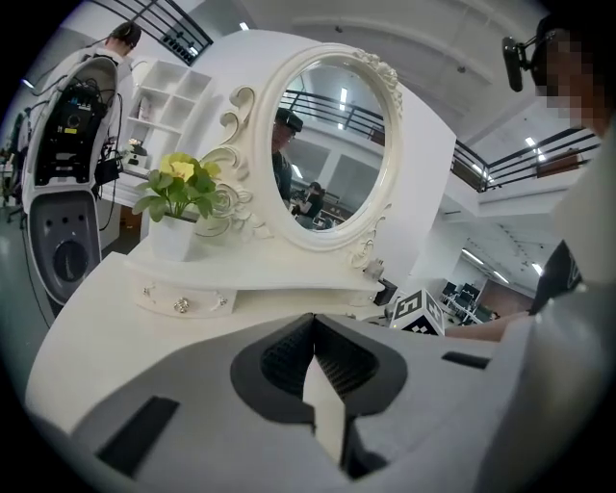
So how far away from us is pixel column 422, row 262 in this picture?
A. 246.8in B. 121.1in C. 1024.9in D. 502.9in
B
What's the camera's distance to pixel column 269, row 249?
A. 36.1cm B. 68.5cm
A
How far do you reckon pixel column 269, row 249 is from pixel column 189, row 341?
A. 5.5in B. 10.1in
B
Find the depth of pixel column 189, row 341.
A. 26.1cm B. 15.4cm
B
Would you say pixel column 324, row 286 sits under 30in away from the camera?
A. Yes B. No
A
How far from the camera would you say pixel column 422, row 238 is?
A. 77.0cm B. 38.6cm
A
